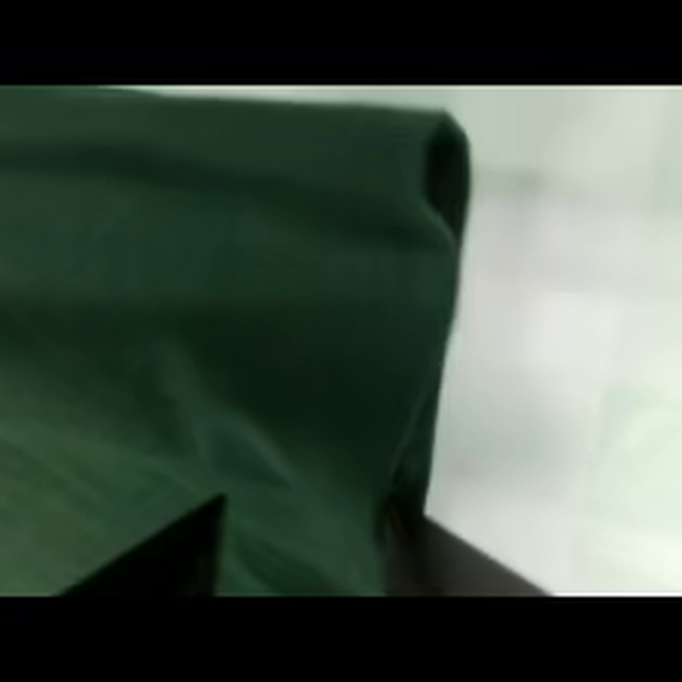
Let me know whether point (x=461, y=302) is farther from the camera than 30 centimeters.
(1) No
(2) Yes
(1)
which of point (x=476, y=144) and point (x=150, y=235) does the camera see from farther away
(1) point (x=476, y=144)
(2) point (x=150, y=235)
(2)
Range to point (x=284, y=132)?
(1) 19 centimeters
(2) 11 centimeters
(1)
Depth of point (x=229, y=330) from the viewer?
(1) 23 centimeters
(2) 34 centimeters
(1)
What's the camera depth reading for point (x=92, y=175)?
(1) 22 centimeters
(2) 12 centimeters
(1)
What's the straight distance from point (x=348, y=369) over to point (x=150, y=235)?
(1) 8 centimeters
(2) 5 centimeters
(1)
